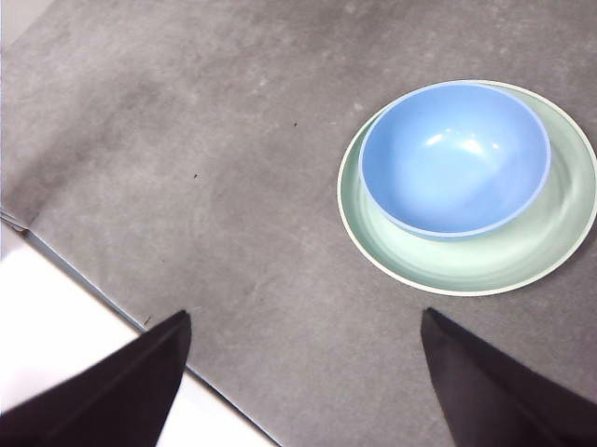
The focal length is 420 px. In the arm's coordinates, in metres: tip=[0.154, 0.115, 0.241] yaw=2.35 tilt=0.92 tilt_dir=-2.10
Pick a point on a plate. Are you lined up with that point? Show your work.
Plate: at (498, 261)
Where the gripper would land if it went straight down: (403, 404)
Offset right in the image ≈ 0.083 m
Offset up in the image ≈ 0.100 m
Image right, in the arm's axes = (cos(yaw), sin(yaw)) = (cos(2.35), sin(2.35)) = (-0.703, 0.711)
Image up, in the arm's axes = (-sin(yaw), cos(yaw)) = (-0.711, -0.703)
Move = offset right × image right + offset up × image up = 0.083 × (-0.703, 0.711) + 0.100 × (-0.711, -0.703) = (-0.129, -0.011) m
Target = tip + move = (0.154, 0.115) + (-0.129, -0.011) = (0.025, 0.104) m
Length of the move = √((-0.129)² + (-0.011)²) = 0.129 m
Lined up (within 0.02 m)? 0.129 ≥ 0.02, so no
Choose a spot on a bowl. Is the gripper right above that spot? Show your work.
Bowl: at (454, 157)
Where the gripper would land if it went straight down: (403, 404)
Offset right in the image ≈ 0.067 m
Offset up in the image ≈ 0.201 m
Image right, in the arm's axes = (cos(yaw), sin(yaw)) = (cos(2.35), sin(2.35)) = (-0.703, 0.711)
Image up, in the arm's axes = (-sin(yaw), cos(yaw)) = (-0.711, -0.703)
Move = offset right × image right + offset up × image up = 0.067 × (-0.703, 0.711) + 0.201 × (-0.711, -0.703) = (-0.190, -0.094) m
Target = tip + move = (0.154, 0.115) + (-0.190, -0.094) = (-0.036, 0.021) m
Length of the move = √((-0.190)² + (-0.094)²) = 0.212 m
Lined up (within 0.02 m)? 0.212 ≥ 0.02, so no
